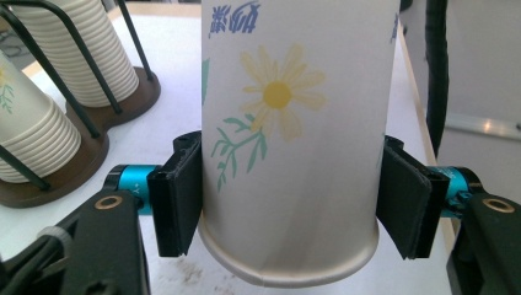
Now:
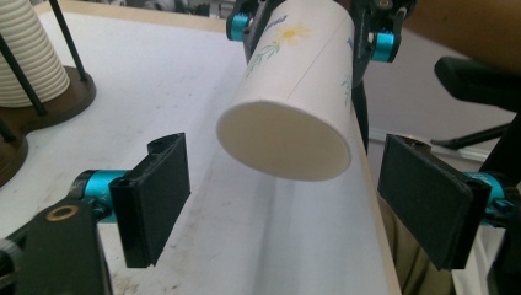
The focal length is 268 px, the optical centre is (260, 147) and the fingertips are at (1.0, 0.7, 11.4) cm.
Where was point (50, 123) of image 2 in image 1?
[125, 120]
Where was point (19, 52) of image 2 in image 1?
[99, 59]
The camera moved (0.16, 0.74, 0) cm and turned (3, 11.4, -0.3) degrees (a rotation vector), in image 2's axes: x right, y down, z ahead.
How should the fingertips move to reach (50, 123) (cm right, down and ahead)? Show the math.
In image 1: (125, 120)
Lens distortion: small
Without the rotation = (125, 120) rotated by (-3, -11.4, 0.3) degrees = (51, 131)
Shift in y = 131 - 123 = 8 px, too small to triangulate
Estimated depth ≈ 26.0 cm
Right of the camera ≈ -20.6 cm
Down from the camera ≈ -2.4 cm
From the fingertips = (right, down, depth) - fingertips = (-20.6, -2.4, 26.0) - (1.0, 0.7, 11.4) = (-21.6, -3.1, 14.6) cm
Between the fingers? no
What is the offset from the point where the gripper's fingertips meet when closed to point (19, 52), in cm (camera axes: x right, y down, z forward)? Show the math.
In image 1: (99, 59)
Lens distortion: small
Without the rotation = (99, 59) rotated by (-3, -11.4, 0.3) degrees = (20, 61)
Shift in y = 61 - 52 = 9 px, too small to triangulate
Estimated depth ≈ 23.1 cm
Right of the camera ≈ -21.1 cm
Down from the camera ≈ -8.3 cm
From the fingertips = (right, down, depth) - fingertips = (-21.1, -8.3, 23.1) - (1.0, 0.7, 11.4) = (-22.1, -9.0, 11.7) cm
Between the fingers? no
